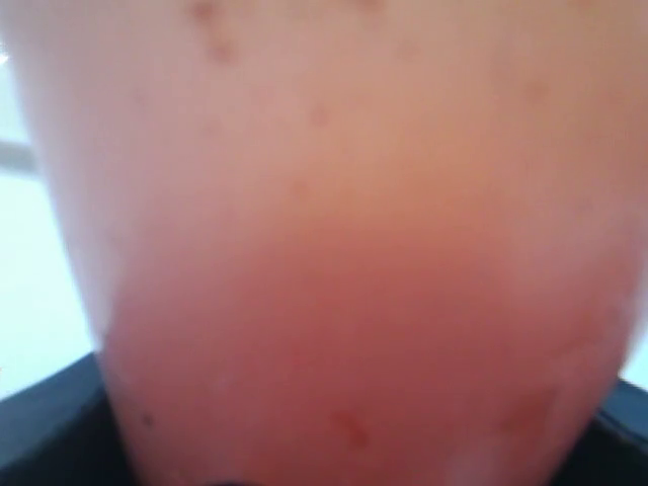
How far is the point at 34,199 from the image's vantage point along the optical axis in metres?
0.223

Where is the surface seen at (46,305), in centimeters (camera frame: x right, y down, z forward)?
(-9.5, 2.9, 17.4)

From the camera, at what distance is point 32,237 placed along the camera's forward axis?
203mm

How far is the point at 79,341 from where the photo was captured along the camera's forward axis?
0.533 ft

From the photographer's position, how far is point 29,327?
166 millimetres

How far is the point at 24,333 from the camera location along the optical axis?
0.164 metres

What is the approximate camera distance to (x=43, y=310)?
172mm

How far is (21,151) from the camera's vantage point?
0.255 metres

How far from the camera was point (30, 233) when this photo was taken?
0.673 ft

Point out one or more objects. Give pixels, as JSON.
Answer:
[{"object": "bottle", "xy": [335, 233]}]
